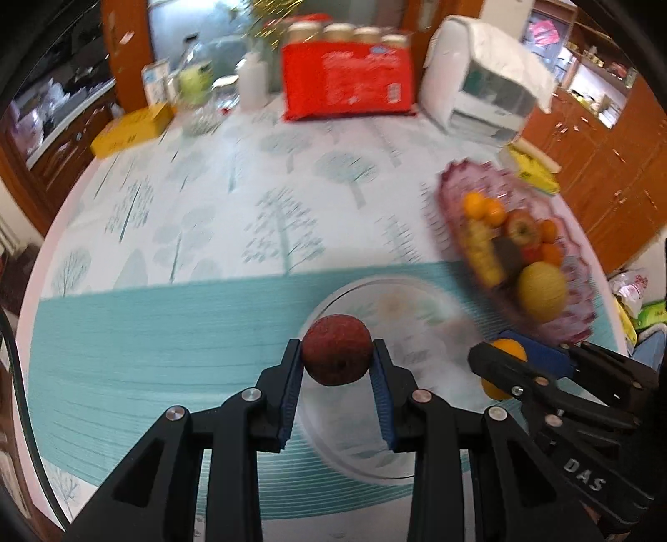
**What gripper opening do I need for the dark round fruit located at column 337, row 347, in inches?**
approx. 1.2 in

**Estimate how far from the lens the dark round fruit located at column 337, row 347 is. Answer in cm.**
approx. 10.6 cm

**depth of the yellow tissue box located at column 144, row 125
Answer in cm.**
approx. 33.6 cm

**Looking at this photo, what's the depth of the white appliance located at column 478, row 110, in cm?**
approx. 38.2 cm

